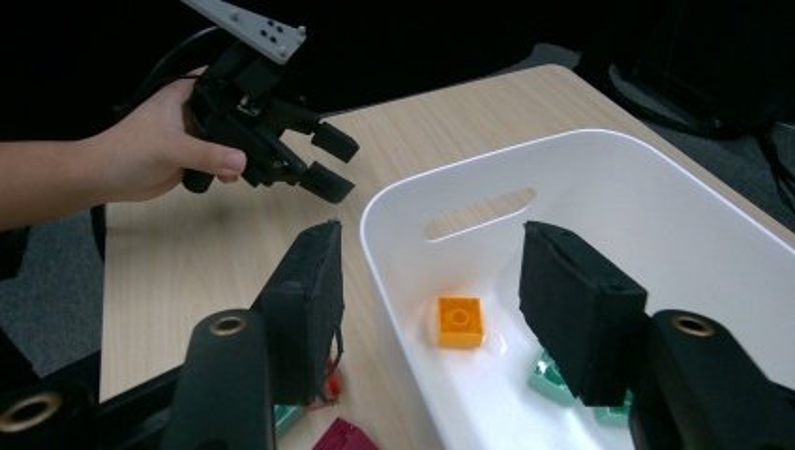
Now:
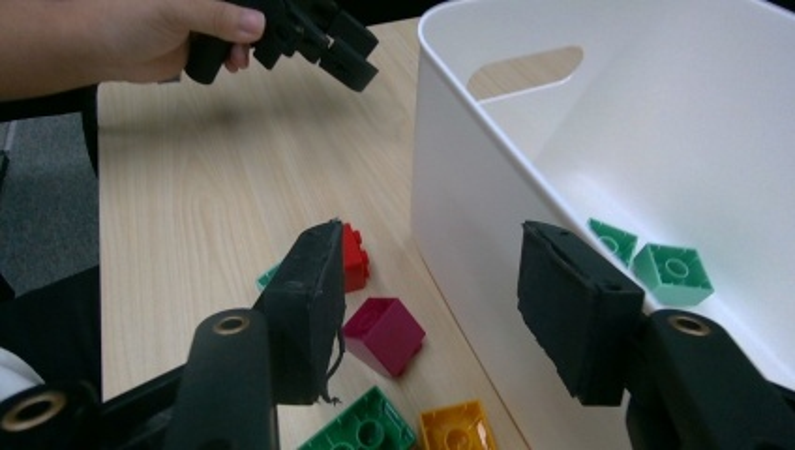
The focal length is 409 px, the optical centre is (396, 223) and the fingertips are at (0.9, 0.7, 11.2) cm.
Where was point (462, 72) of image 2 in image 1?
[415, 225]
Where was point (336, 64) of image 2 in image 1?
[314, 185]
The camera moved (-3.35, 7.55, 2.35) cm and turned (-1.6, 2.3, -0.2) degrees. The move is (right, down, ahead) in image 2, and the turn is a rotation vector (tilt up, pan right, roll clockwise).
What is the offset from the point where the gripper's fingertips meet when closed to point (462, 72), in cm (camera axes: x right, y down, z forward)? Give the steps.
Same point in image 1: (415, 225)
Lens distortion: small
Corrected for the turn = (415, 225) rotated by (1.6, -2.3, 0.2) degrees = (399, 214)
Parallax in y = 214 - 72 = 142 px
Pixels from centre = 214 - 223 = -9 px
Depth = (focal length * move down - pixels from centre * move ahead) / parallax = (409 * 7.55 - (-9) * 2.35) / 142 = (3087.95 - (-21.15)) / 142 = 3109.1 / 142 = 21.9 cm
Right of the camera = (x - centre x) * depth / focal length = (462 - 396) * 21.9 / 409 = 3.5 cm
Down from the camera = (y - centre y) * depth / focal length = (72 - 223) * 21.9 / 409 = -8.1 cm
Offset = (right, down, depth) - fingertips = (3.5, -8.1, 21.9) - (0.9, 0.7, 11.2) = (2.6, -8.8, 10.7) cm
Between the fingers? no
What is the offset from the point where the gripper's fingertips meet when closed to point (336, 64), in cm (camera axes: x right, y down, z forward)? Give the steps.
Same point in image 1: (314, 185)
Lens distortion: small
Corrected for the turn = (314, 185) rotated by (1.6, -2.3, 0.2) degrees = (297, 173)
Parallax in y = 173 - 64 = 109 px
Pixels from centre = 173 - 223 = -50 px
Depth = (focal length * move down - pixels from centre * move ahead) / parallax = (409 * 7.55 - (-50) * 2.35) / 109 = (3087.95 - (-117.5)) / 109 = 3205.45 / 109 = 29.4 cm
Right of the camera = (x - centre x) * depth / focal length = (336 - 396) * 29.4 / 409 = -4.3 cm
Down from the camera = (y - centre y) * depth / focal length = (64 - 223) * 29.4 / 409 = -11.4 cm
Offset = (right, down, depth) - fingertips = (-4.3, -11.4, 29.4) - (0.9, 0.7, 11.2) = (-5.2, -12.1, 18.2) cm
Between the fingers? no
